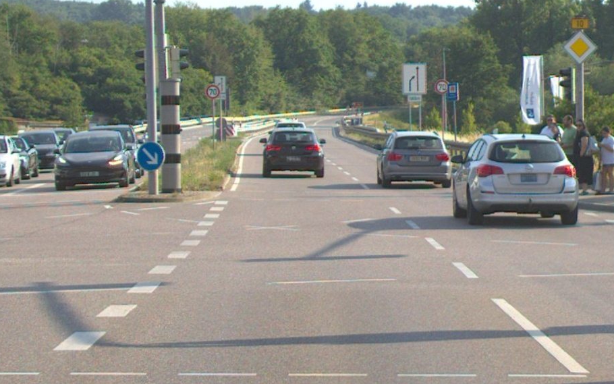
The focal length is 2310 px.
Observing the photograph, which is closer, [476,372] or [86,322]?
[476,372]

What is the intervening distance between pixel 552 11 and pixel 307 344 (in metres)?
38.4

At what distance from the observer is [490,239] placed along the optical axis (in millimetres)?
32151

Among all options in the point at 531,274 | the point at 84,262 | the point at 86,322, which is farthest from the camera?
the point at 84,262

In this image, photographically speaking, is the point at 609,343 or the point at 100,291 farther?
the point at 100,291

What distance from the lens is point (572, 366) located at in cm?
1532

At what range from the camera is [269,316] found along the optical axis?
19.4 meters

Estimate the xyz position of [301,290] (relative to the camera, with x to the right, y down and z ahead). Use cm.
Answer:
(-5, 94, 2231)

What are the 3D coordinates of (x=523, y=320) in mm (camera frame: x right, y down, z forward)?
(1776, 1051, 18949)

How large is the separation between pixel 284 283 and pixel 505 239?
30.2 feet

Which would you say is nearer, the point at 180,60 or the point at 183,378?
the point at 183,378

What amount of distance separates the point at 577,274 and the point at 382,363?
977 cm

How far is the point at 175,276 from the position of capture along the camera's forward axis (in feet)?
80.4

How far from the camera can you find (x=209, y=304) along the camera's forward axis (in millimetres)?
20559

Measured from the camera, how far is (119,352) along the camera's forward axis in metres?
16.2

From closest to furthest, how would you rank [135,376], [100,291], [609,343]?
[135,376], [609,343], [100,291]

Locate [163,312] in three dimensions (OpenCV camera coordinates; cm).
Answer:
(-121, 102, 1959)

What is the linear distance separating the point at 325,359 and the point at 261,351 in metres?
0.70

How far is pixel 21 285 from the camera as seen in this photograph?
76.0 feet

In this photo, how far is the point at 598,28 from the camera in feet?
177

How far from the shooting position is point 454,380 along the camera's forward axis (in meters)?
14.5

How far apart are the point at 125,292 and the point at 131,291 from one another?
70 mm

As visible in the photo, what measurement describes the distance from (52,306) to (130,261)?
6646 mm
